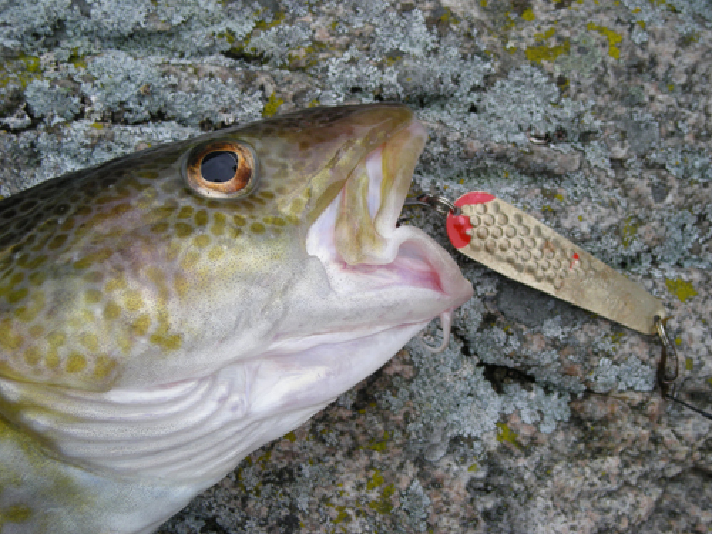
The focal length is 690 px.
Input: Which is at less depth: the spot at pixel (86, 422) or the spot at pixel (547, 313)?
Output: the spot at pixel (86, 422)
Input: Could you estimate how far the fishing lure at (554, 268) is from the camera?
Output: 191 millimetres
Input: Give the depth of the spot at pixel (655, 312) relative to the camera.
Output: 196 millimetres
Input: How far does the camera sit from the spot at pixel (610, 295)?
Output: 195 millimetres
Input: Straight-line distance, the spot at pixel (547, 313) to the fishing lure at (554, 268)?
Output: 15 millimetres
